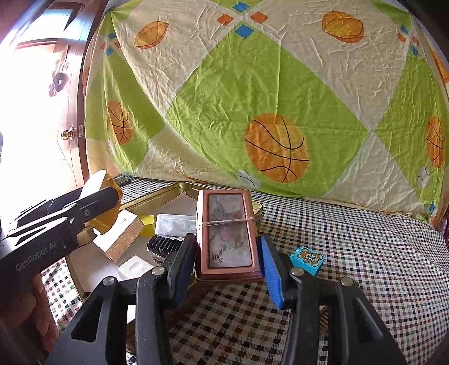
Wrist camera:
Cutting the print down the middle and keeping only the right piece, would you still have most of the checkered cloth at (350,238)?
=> Yes.
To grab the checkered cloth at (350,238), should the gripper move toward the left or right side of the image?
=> Right.
